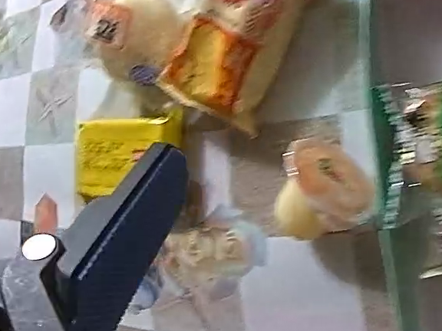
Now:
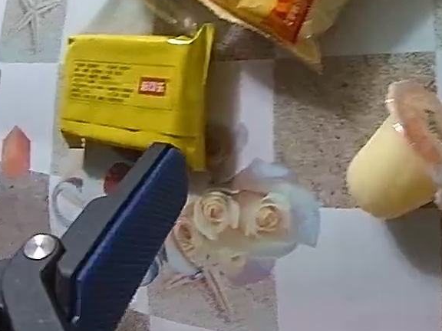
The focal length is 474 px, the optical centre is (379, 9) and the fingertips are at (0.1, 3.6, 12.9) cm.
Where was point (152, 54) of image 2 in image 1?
[138, 132]
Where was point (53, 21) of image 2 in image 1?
[67, 111]
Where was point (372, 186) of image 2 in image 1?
[285, 219]
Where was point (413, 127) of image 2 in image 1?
[304, 172]
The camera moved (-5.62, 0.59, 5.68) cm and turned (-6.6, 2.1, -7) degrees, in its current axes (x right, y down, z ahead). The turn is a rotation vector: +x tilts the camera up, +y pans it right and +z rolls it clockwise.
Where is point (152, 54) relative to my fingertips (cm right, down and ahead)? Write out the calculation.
In image 1: (138, 132)
Lens distortion: too large to triangulate
Estimated depth ≈ 18.7 cm
Right of the camera ≈ -9.8 cm
Down from the camera ≈ 2.0 cm
From the fingertips = (right, down, depth) - fingertips = (-9.8, 2.0, 18.7) - (0.1, 3.6, 12.9) = (-9.9, -1.6, 5.8) cm
Between the fingers? no
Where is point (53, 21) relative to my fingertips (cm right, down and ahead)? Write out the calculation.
In image 1: (67, 111)
Lens distortion: too large to triangulate
Estimated depth ≈ 22.6 cm
Right of the camera ≈ -18.8 cm
Down from the camera ≈ 0.7 cm
From the fingertips = (right, down, depth) - fingertips = (-18.8, 0.7, 22.6) - (0.1, 3.6, 12.9) = (-18.9, -2.9, 9.7) cm
Between the fingers? no
